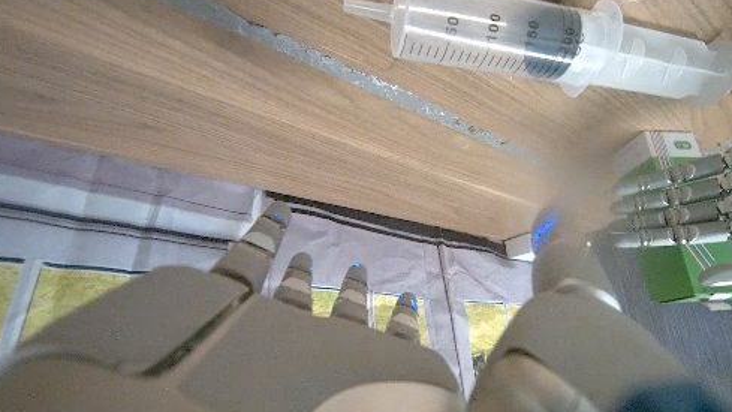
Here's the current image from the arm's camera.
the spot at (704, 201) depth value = 11.5 in.
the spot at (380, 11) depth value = 10.2 in.
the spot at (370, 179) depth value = 19.6 in.
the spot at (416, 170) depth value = 18.7 in.
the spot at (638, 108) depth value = 14.3 in.
